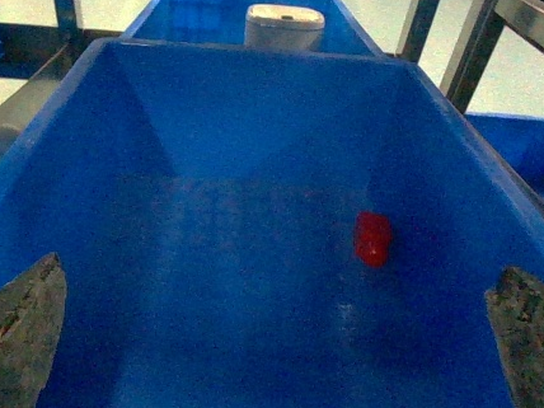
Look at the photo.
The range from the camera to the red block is 52 centimetres.
